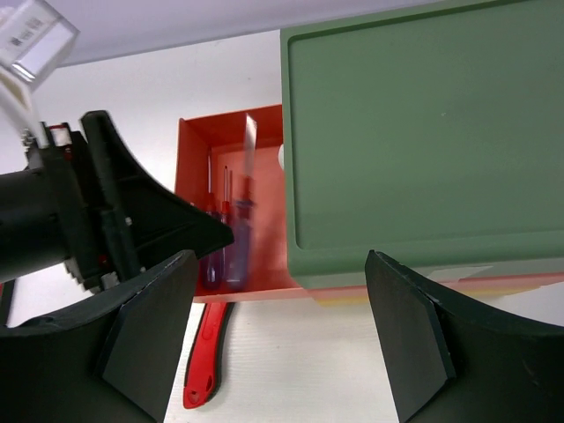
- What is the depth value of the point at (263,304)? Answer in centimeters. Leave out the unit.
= 40.6
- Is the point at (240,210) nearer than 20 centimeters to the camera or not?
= No.
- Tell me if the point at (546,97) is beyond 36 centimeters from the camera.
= No.
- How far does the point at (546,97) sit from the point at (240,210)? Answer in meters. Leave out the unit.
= 0.268
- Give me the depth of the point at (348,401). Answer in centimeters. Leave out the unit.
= 35.5
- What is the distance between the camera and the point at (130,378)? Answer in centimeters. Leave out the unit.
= 8.7
